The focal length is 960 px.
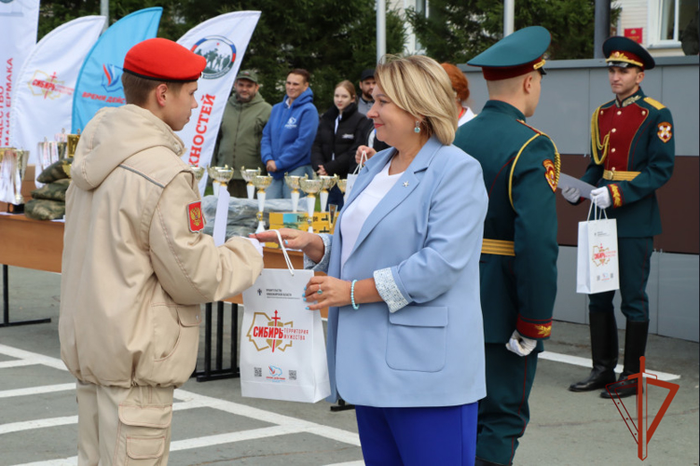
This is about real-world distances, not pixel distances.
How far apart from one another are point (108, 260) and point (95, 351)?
0.28 m

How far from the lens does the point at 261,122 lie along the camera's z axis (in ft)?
34.6

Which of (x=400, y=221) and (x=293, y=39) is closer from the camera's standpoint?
(x=400, y=221)

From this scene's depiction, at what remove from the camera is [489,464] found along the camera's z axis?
381 cm

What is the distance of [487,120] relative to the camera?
3910 mm

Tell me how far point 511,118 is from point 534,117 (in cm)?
509

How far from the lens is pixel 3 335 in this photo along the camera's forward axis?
8.03 meters

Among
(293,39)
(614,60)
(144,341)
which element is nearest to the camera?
(144,341)

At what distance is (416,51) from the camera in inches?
1048

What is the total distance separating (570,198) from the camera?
6156 millimetres

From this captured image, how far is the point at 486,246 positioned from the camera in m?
3.88

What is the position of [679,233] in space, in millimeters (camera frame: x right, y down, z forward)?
(2720, 4, 7949)

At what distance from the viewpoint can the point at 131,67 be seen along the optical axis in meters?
3.00

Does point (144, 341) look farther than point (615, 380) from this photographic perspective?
No

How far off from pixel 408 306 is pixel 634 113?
156 inches

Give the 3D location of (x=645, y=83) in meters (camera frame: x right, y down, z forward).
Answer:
(2.47, -1.25, 8.06)

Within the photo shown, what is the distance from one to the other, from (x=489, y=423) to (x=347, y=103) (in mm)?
6261

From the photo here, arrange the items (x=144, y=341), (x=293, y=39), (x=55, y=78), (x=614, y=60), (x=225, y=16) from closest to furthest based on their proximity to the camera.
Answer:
(x=144, y=341), (x=614, y=60), (x=225, y=16), (x=55, y=78), (x=293, y=39)

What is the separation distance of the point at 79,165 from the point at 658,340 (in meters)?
6.16

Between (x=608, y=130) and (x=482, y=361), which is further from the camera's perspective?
(x=608, y=130)

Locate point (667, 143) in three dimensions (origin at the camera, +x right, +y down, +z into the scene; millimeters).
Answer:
(2051, -580, 6223)

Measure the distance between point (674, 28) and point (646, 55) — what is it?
19737 millimetres

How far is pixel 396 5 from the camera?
27828 mm
